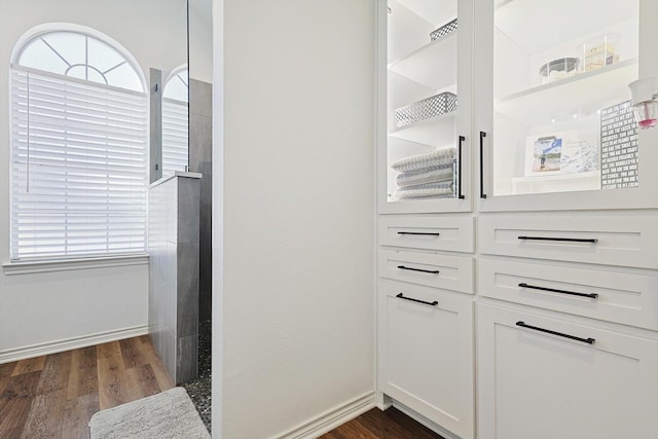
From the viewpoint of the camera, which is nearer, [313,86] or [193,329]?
[313,86]

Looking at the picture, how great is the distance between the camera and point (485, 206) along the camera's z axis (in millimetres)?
1241

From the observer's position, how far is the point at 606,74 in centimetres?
103

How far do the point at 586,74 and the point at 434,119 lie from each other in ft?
1.81

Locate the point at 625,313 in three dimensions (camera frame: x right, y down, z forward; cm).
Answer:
(85, 27, 94)

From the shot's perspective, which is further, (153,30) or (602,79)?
(153,30)

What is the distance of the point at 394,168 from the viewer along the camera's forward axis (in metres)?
1.62

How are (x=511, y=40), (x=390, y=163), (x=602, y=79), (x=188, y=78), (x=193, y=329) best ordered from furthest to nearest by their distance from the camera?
(x=188, y=78) → (x=193, y=329) → (x=390, y=163) → (x=511, y=40) → (x=602, y=79)

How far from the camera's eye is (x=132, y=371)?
7.01ft

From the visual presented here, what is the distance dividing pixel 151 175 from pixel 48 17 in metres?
1.30

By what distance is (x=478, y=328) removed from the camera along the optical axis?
1269 millimetres

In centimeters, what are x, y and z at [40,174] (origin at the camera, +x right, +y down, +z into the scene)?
(-216, -34, 244)

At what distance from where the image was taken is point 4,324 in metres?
2.28

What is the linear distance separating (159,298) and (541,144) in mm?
2483

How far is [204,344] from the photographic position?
2.35 metres

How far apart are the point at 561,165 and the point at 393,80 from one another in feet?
2.85

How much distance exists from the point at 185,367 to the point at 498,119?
6.89ft

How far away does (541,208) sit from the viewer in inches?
43.4

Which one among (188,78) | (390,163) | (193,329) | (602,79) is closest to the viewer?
(602,79)

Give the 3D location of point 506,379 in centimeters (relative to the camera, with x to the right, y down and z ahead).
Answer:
(65, 59, 119)

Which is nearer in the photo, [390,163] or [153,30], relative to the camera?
[390,163]

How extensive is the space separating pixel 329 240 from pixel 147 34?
2644 millimetres

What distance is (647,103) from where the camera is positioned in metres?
0.74
